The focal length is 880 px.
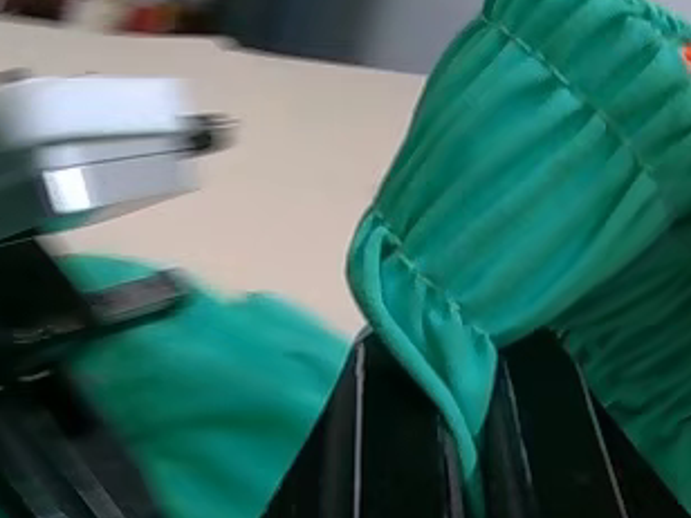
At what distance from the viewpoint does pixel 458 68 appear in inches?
3.15

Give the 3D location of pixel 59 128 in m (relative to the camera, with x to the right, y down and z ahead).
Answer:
(-0.052, -0.024, 0.166)

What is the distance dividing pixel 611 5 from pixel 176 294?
24.0 centimetres

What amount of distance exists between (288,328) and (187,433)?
0.228 feet

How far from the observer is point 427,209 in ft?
0.256

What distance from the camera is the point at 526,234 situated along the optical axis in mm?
73

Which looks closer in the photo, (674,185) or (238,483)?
(674,185)

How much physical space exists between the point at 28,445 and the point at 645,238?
0.582ft

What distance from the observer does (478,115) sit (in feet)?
0.249

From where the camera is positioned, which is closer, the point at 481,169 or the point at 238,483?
the point at 481,169

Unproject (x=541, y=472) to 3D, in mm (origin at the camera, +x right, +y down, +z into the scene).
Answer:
(14, 15, 63)

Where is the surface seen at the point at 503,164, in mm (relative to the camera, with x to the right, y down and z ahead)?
(13, -8, 74)

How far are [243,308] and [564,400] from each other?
0.831 feet

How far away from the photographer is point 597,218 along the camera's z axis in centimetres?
7.3

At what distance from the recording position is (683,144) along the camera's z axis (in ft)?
0.231

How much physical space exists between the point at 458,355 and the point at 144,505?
16.0cm

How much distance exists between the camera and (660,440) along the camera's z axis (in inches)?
3.87

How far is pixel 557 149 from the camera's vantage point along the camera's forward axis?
0.073 m

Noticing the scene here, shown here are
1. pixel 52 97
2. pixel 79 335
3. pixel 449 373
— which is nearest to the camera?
pixel 449 373

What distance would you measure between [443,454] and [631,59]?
35 millimetres

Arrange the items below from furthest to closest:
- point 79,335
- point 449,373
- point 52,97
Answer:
1. point 79,335
2. point 52,97
3. point 449,373

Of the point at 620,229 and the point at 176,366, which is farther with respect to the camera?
the point at 176,366

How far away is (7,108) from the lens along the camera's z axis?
0.164 metres
